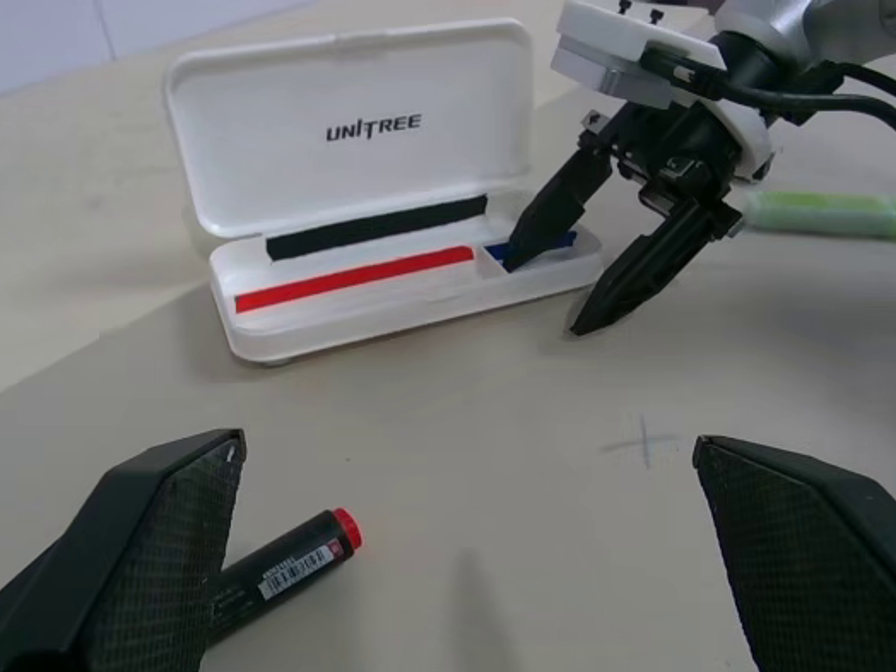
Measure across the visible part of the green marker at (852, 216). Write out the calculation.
True size ≈ 2.4 cm
Endpoints: (852, 238), (853, 195)
Size in the image = √((853 − 852)² + (238 − 195)²) = 43 px
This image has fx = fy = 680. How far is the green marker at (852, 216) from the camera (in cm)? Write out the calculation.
Depth = focal length × true size ÷ size in the image = 680 × 2.4 ÷ 43 = 38.0 cm
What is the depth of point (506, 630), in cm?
21.1
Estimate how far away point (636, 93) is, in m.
0.264
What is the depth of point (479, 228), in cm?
35.5
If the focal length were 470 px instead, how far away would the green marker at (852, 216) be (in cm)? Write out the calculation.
Depth = focal length × true size ÷ size in the image = 470 × 2.4 ÷ 43 = 26.2 cm
